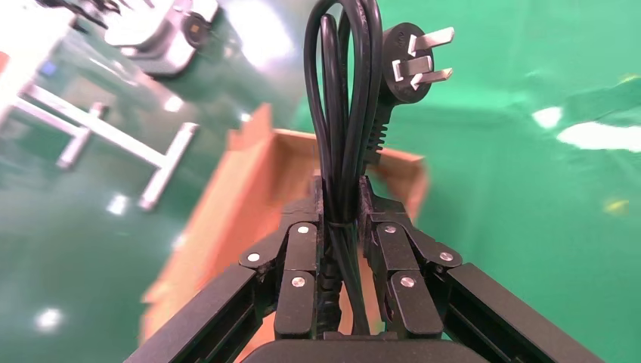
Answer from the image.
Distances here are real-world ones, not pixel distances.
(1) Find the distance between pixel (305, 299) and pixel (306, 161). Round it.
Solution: Straight line: 0.32 m.
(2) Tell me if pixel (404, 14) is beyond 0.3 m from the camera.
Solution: Yes
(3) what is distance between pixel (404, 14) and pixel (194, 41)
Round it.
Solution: That's roughly 1.82 m.
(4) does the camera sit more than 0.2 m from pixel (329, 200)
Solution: No
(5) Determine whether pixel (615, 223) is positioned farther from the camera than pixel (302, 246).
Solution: Yes
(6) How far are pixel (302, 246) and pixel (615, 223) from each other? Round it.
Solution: That's roughly 0.29 m.
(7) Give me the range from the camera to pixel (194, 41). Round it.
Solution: The camera is 1.92 m from pixel (194, 41).
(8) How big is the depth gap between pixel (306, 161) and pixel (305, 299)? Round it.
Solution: Something like 0.31 m.
